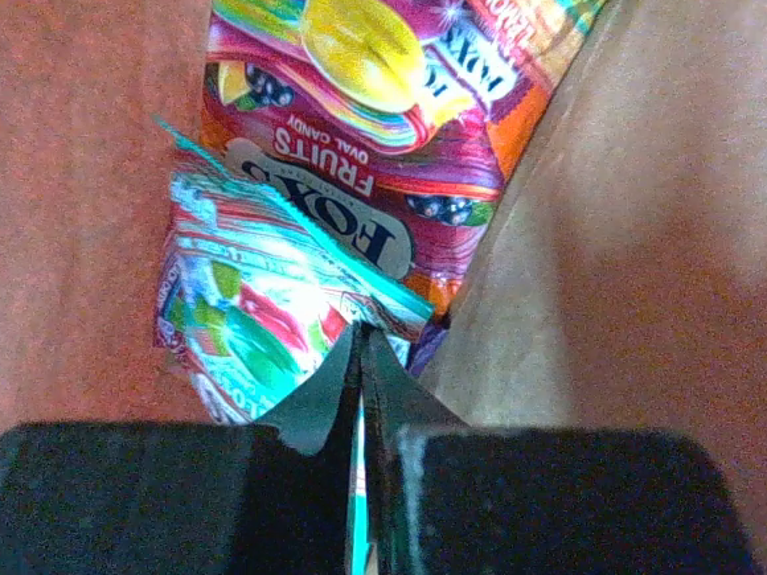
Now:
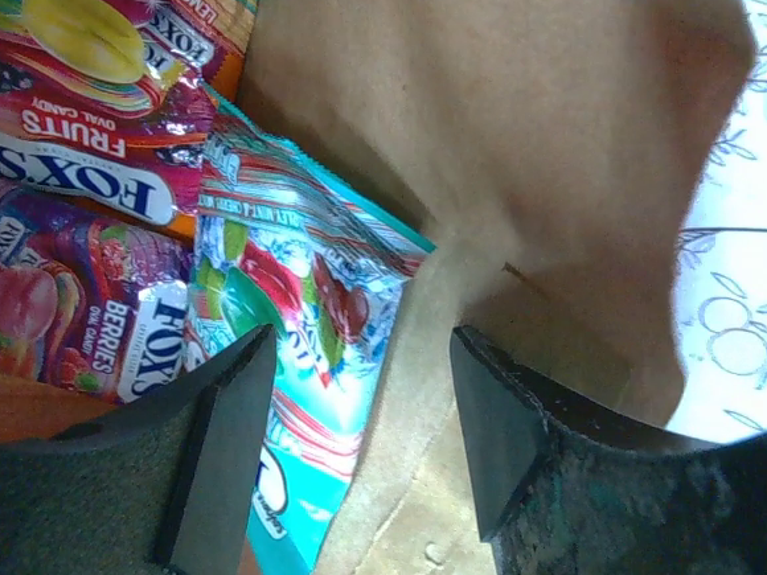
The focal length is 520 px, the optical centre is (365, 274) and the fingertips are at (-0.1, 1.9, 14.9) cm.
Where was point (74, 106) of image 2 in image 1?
[329, 131]
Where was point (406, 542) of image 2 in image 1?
out of view
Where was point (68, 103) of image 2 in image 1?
[323, 127]
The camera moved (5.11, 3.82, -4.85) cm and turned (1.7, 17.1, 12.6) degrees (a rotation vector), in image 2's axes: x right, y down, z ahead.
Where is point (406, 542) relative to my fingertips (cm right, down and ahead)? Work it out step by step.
Same point in image 1: out of view, so can't triangulate
Depth ≈ 17.9 cm
Right of the camera = (x − centre x) × depth ÷ focal length = (406 − 365) × 17.9 ÷ 520 = 1.4 cm
Down from the camera = (y − centre y) × depth ÷ focal length = (542 − 274) × 17.9 ÷ 520 = 9.2 cm
Offset = (right, down, depth) − fingertips = (1.4, 9.2, 17.9) − (-0.1, 1.9, 14.9) = (1.5, 7.3, 3.0) cm
Between the fingers? no
